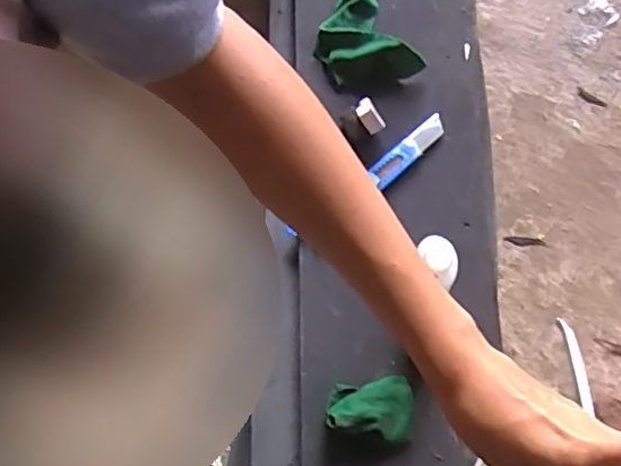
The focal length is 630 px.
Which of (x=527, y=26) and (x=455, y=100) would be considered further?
(x=527, y=26)

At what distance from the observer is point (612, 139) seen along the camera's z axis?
597 millimetres

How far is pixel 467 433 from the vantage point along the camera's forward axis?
0.336 metres

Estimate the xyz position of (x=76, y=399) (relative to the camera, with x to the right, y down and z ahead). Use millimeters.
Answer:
(-189, 136, 537)

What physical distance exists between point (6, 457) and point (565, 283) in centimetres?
48.8

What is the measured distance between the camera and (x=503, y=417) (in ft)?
1.043

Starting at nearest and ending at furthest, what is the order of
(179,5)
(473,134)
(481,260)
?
(179,5) → (481,260) → (473,134)

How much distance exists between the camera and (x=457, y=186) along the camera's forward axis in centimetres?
53.0

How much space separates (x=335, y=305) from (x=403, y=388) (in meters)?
0.084

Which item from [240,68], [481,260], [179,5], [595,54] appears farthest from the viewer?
[595,54]

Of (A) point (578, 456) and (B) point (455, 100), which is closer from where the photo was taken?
(A) point (578, 456)

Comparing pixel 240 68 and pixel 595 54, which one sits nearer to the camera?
pixel 240 68

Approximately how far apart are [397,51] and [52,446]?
0.439 m

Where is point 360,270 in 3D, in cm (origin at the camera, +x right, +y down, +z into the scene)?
(2.7, 2.0, 33.3)

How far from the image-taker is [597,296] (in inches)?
21.49

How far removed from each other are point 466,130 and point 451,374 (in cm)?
29.4

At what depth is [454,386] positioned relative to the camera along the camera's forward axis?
325 millimetres

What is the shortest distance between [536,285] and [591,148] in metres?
0.156

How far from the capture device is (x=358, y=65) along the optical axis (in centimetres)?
57.0

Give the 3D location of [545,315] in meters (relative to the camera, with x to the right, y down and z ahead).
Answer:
(0.211, 0.073, 0.545)

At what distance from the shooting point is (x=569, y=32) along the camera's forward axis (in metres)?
0.643

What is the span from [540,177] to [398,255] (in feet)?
1.064

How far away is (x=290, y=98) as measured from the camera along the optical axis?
311 millimetres
